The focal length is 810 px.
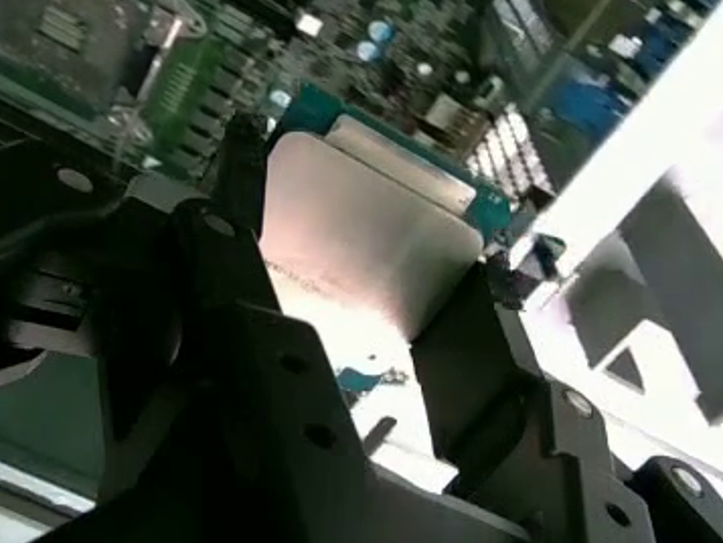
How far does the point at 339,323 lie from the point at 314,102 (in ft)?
0.139

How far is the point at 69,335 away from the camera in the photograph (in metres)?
0.102

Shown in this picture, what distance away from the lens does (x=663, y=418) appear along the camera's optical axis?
0.462 m

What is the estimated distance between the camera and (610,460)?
0.111 metres

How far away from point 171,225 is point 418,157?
0.051 m

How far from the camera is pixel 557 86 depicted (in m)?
0.226

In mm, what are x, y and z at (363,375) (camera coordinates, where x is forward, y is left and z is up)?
(164, 0, -21)

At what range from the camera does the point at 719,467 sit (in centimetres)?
48.2

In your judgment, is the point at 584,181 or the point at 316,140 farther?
the point at 584,181

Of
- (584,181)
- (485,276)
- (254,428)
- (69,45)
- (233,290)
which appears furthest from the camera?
(69,45)

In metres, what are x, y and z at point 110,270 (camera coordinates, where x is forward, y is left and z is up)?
(0.100, 0.032, 0.000)

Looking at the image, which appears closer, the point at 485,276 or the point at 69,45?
the point at 485,276

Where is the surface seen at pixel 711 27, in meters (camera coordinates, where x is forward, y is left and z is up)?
(0.179, -0.075, 0.052)

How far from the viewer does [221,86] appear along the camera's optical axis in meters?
0.335

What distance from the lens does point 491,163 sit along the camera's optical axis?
0.294 metres

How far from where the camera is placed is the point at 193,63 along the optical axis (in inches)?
13.14

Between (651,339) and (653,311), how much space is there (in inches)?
1.71

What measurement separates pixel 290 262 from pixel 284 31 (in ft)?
0.674

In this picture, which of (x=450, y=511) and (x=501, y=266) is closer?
(x=450, y=511)

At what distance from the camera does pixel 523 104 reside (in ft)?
0.765

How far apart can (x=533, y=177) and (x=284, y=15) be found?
0.129 meters

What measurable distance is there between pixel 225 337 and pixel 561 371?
1.249ft

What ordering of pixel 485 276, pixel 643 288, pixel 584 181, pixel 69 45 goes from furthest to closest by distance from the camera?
pixel 643 288
pixel 69 45
pixel 584 181
pixel 485 276
